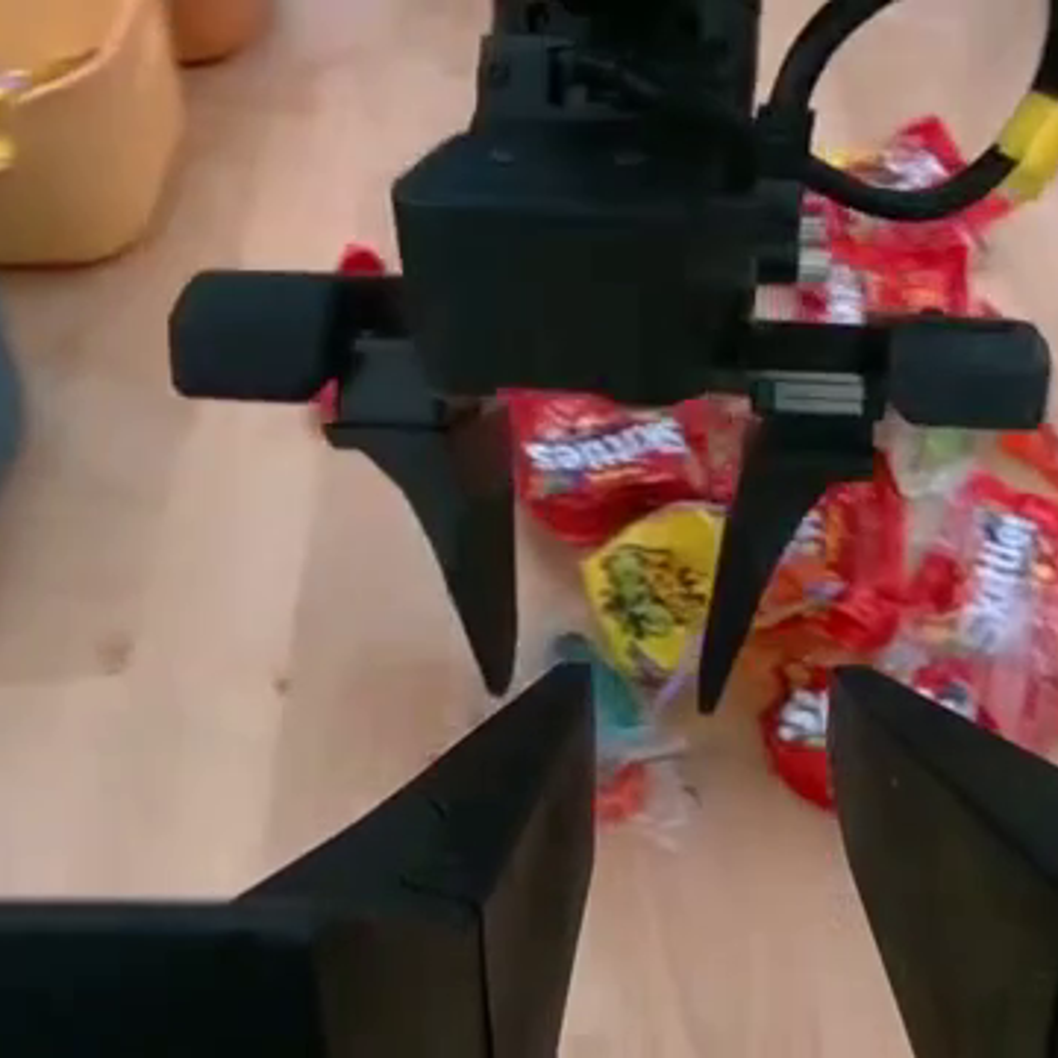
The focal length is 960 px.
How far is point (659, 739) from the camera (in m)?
0.28
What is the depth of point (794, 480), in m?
0.20
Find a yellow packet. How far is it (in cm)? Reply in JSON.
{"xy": [653, 562], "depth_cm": 28.2}
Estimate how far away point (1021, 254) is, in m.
0.43
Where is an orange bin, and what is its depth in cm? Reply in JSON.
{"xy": [60, 210], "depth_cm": 35.5}
